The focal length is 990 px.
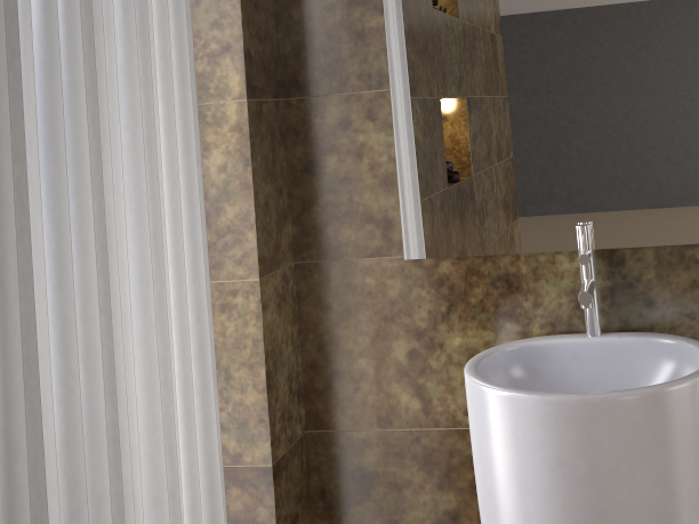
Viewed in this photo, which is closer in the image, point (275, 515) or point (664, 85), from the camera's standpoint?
point (664, 85)

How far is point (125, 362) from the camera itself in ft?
4.86

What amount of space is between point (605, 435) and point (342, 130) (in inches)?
33.8

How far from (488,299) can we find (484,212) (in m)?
0.18

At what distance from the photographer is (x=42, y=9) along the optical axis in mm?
1247

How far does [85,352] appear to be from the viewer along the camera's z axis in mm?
1355

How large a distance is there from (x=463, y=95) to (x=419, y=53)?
0.13 metres

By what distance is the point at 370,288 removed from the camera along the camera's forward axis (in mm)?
2190

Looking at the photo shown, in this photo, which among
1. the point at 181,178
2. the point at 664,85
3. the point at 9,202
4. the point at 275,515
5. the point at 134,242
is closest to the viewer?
the point at 9,202

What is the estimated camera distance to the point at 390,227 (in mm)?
2157

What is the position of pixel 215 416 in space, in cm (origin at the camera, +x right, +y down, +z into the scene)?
(-21, 24, 171)

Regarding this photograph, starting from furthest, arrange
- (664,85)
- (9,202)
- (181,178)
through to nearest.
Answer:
(664,85) → (181,178) → (9,202)

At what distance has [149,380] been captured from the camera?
5.00 ft

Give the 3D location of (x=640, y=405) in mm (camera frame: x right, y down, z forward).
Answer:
(463, 224, 1638)

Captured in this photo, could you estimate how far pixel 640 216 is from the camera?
200 centimetres

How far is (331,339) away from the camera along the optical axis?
223cm

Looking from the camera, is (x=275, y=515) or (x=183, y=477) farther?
(x=275, y=515)

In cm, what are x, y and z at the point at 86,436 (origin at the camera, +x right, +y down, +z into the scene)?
(-33, 21, 137)

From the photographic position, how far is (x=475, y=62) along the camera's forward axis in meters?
2.04

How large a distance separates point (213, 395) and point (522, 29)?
3.08 ft

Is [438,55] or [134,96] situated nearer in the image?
[134,96]

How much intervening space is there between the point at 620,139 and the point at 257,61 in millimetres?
769

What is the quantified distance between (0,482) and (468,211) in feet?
3.70
